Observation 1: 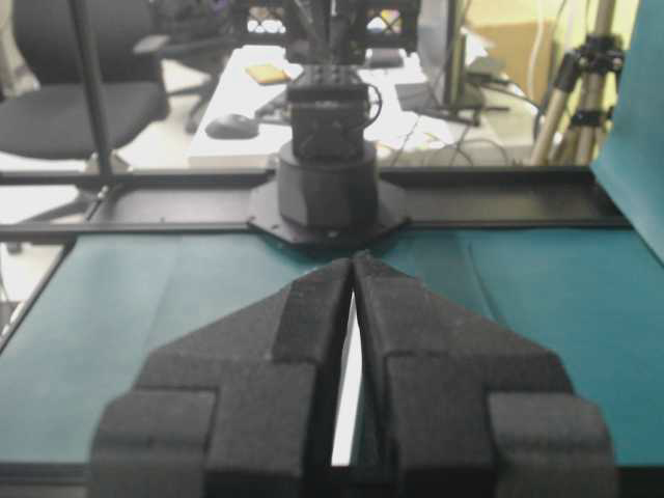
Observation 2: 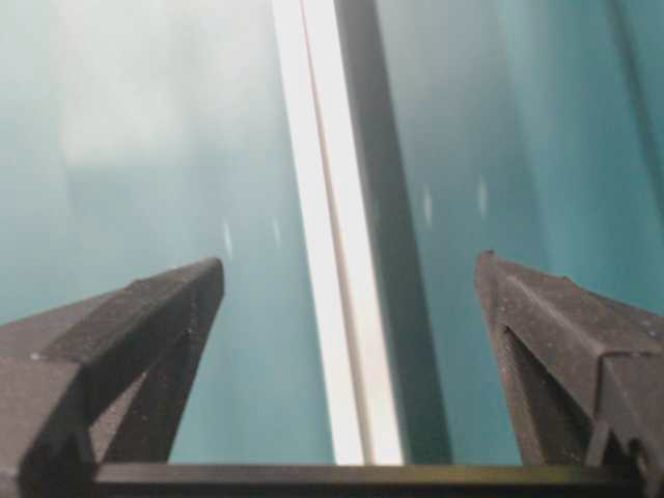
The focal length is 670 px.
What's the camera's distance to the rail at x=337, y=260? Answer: That's 14.4 inches.
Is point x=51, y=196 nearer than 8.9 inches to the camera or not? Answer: nope
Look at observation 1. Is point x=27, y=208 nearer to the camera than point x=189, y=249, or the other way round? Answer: Going with point x=189, y=249.
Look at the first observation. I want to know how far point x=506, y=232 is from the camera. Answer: That's 32.4 inches.
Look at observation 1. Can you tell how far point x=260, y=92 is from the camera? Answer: I'd say 60.0 inches.
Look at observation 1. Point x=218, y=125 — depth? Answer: Around 53.2 inches.
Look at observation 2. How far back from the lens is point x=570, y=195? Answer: That's 14.4 inches.
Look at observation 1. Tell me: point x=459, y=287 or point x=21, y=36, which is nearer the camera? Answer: Point x=459, y=287 sits closer.
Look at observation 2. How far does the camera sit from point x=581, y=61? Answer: Maybe 14.9 inches.
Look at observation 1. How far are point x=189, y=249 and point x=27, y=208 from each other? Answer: That's roughly 11.2 inches.
